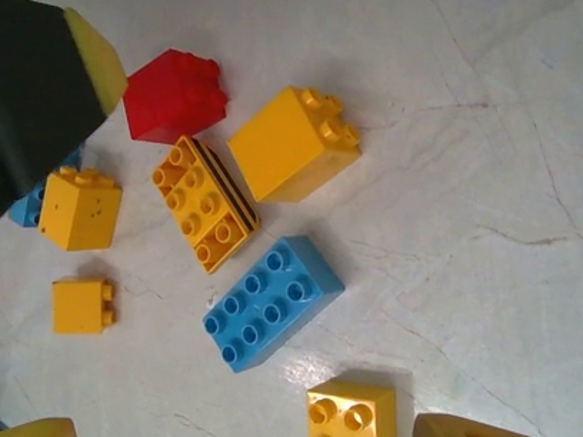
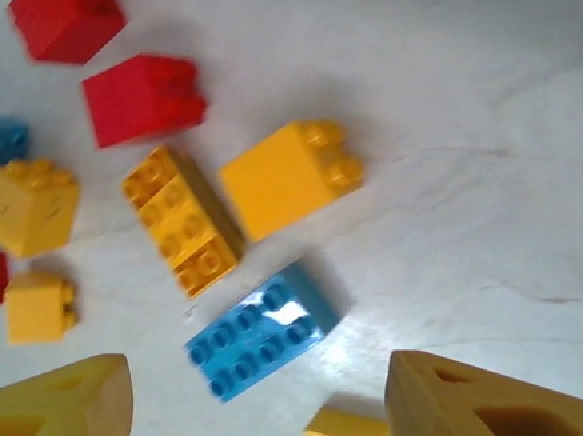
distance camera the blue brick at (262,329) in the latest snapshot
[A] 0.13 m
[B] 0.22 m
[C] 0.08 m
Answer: [B]
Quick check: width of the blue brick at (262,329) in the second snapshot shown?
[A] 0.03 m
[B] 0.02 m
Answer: [A]
